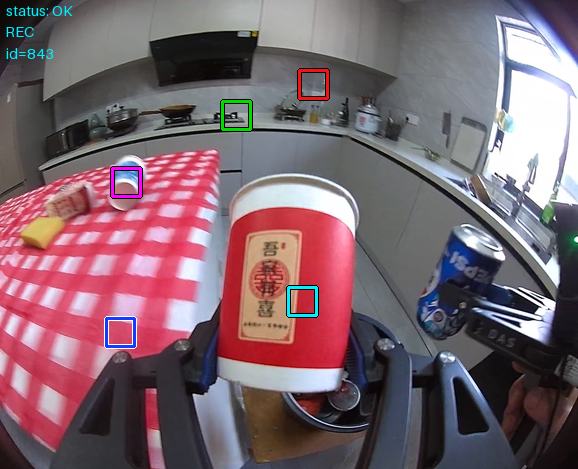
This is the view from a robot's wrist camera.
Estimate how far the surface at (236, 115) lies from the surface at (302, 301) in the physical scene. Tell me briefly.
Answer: About 1.957 m apart.
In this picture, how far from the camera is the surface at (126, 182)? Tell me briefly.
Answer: Its depth is about 0.269 m.
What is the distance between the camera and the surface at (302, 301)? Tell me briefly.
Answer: It's 0.076 m away.
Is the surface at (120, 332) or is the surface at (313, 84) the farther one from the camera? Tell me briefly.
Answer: the surface at (313, 84)
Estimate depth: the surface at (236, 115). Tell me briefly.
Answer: It's 1.621 m away.
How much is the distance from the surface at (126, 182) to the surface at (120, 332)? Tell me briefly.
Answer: About 0.238 m, straight-line.
